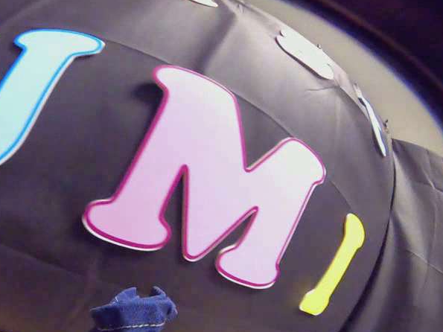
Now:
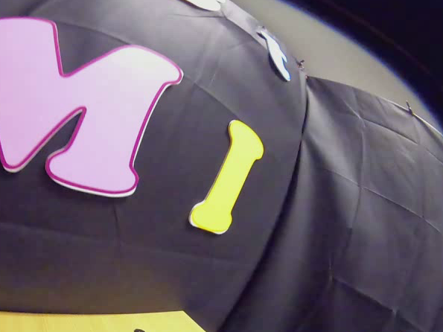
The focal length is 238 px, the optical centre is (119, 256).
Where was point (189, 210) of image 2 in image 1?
[302, 297]
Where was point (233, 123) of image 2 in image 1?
[348, 216]
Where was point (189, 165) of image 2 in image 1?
[313, 258]
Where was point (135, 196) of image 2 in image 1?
[271, 287]
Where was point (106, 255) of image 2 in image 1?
[230, 330]
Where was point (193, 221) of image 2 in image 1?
[301, 306]
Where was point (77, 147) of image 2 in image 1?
[245, 246]
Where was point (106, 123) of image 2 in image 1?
[269, 224]
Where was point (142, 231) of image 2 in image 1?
[265, 312]
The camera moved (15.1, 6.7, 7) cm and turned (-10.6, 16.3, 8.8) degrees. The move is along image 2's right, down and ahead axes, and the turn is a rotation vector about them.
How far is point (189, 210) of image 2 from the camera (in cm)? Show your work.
Match in image 1: (302, 297)
Lens distortion: too large to triangulate
Depth by eye ≈ 48.0 cm
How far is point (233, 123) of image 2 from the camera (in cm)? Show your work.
Match in image 1: (348, 216)
Lens distortion: too large to triangulate
Depth by eye ≈ 39.7 cm
